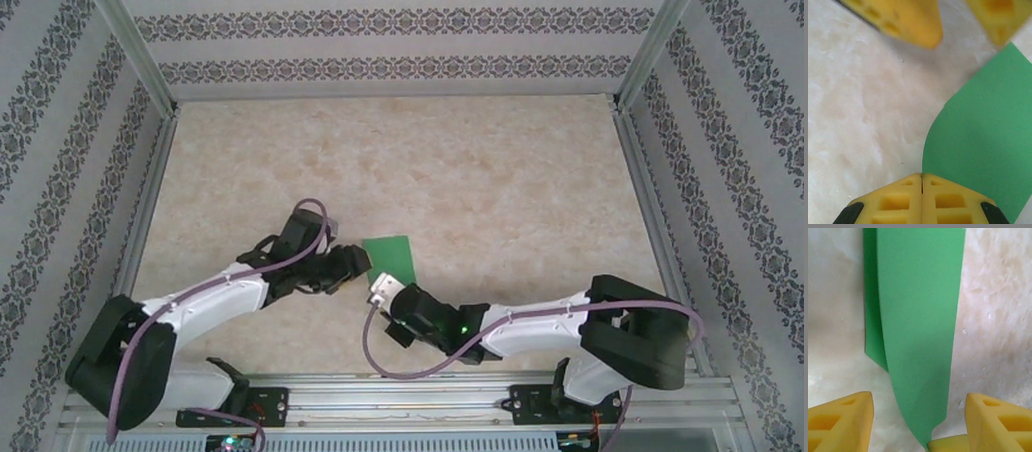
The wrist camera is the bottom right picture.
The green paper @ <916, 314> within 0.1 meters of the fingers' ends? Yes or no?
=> yes
